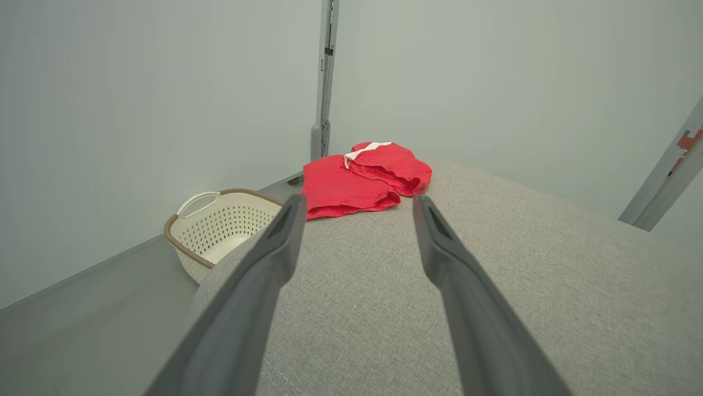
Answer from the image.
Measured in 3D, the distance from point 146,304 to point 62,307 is 16.1 cm.
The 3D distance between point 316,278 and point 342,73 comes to 86.9 cm.
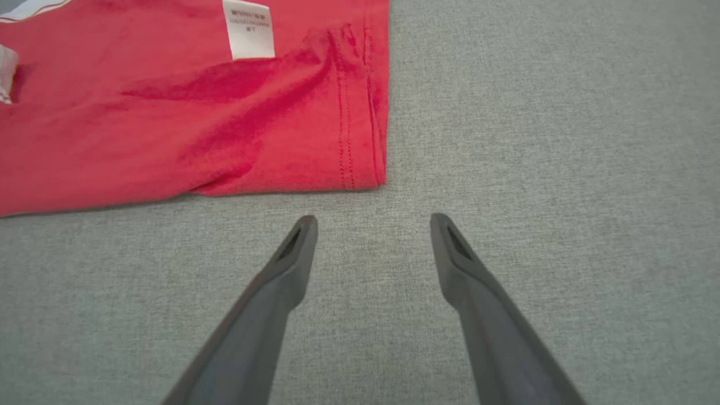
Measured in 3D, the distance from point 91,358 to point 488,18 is 33.1 cm.
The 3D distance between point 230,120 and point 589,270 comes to 21.0 cm.
